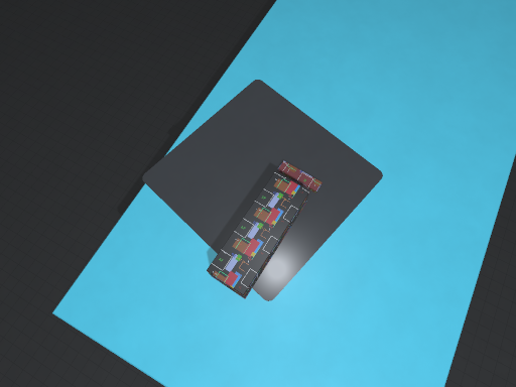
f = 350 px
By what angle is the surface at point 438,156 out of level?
0 deg

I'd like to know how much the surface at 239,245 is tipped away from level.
0 deg

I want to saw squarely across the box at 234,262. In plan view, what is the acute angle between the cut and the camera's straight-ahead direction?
57 deg

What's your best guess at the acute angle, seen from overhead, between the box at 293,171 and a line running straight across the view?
33 deg

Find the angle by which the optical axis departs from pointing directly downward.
22 deg

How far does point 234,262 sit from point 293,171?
8 inches

